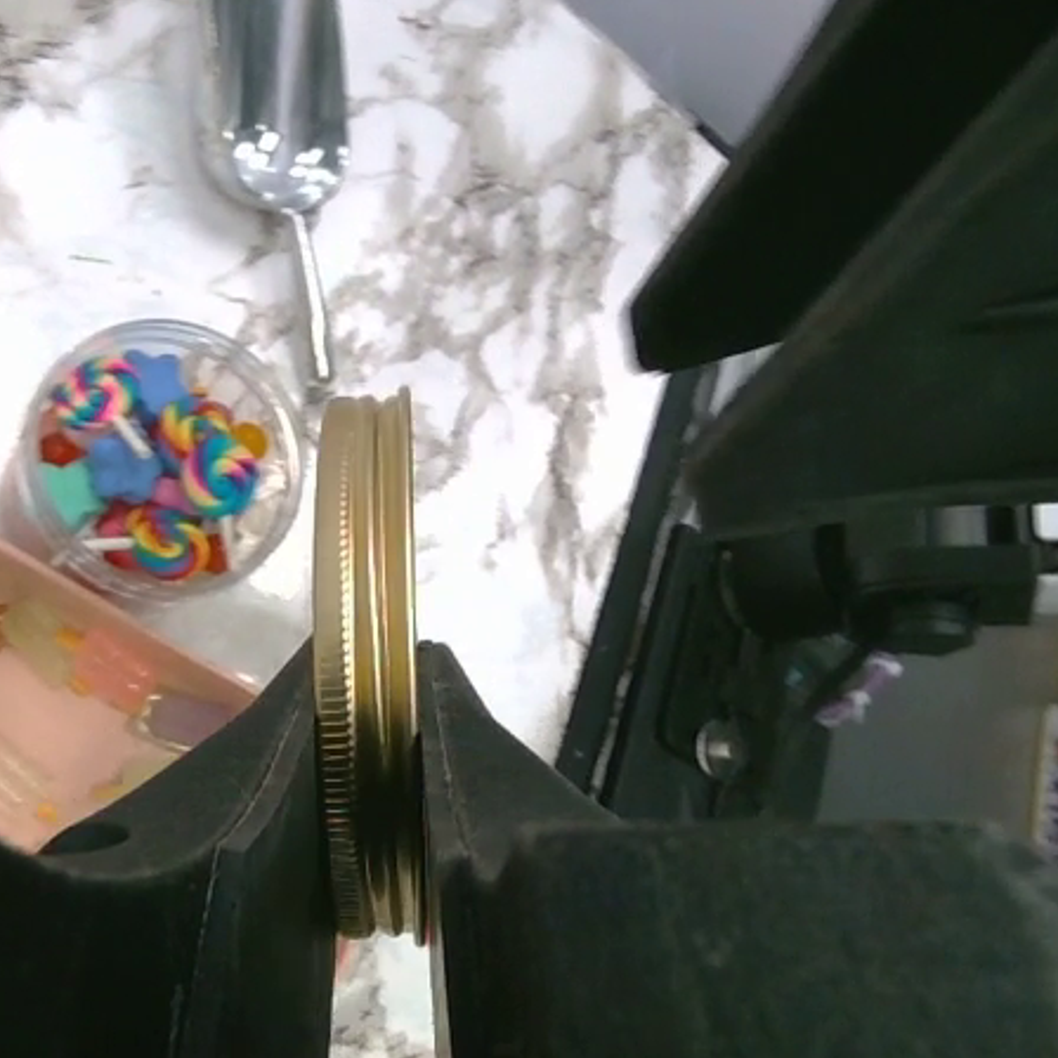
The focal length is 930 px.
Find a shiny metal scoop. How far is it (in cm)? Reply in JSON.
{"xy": [270, 24], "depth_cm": 33.2}
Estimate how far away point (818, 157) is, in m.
0.134
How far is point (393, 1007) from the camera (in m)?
0.335
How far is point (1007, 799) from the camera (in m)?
0.558
